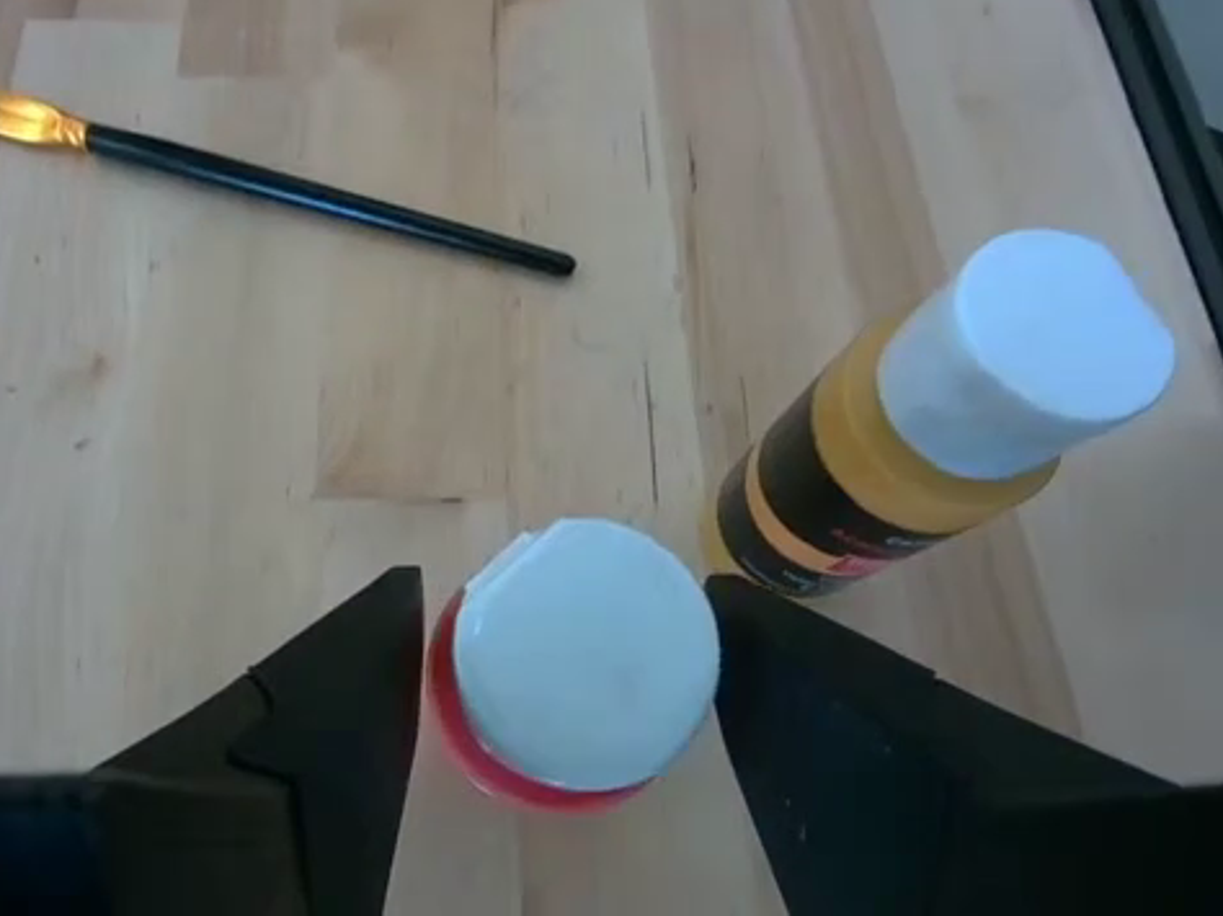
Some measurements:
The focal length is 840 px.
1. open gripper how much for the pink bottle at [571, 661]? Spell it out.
Three centimetres.
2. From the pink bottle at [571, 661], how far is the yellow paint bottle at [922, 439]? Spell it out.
Six centimetres.
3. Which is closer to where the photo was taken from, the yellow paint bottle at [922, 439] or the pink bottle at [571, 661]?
The pink bottle.
